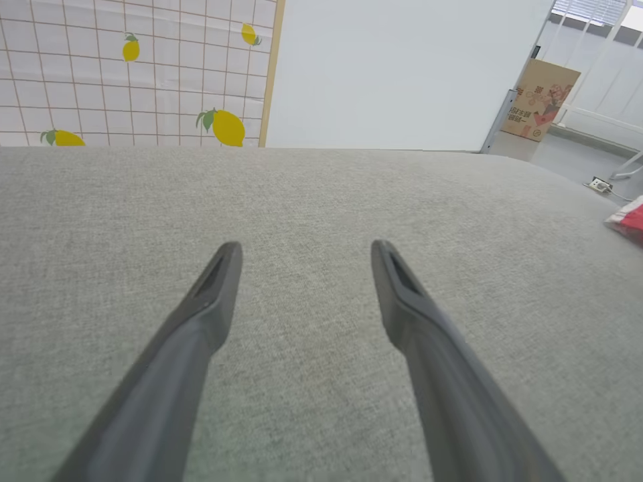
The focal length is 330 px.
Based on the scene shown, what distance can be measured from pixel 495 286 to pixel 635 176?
9.449 ft

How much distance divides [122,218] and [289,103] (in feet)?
2.965

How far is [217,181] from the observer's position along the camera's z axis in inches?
8.68

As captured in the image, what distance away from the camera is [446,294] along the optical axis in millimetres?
179

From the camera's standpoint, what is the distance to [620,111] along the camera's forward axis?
9.142ft

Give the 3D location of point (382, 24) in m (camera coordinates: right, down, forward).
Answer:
(0.182, -0.647, 0.955)

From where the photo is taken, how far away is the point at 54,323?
4.23 inches

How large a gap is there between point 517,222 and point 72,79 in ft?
2.444

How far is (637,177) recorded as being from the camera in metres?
2.218

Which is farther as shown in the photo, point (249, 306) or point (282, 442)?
point (249, 306)

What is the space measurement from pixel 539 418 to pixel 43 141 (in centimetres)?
82.8

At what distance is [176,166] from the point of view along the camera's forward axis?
0.751ft

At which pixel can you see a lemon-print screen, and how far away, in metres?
(66,73), 0.542 metres

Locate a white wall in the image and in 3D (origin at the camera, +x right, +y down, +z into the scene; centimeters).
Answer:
(388, 73), at (21.8, -55.3, 107.2)

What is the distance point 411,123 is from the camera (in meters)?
1.257

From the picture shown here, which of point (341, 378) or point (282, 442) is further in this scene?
point (341, 378)

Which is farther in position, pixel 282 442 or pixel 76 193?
pixel 76 193

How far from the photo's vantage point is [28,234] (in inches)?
5.34

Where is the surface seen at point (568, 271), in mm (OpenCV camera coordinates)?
(169, 21, 235)
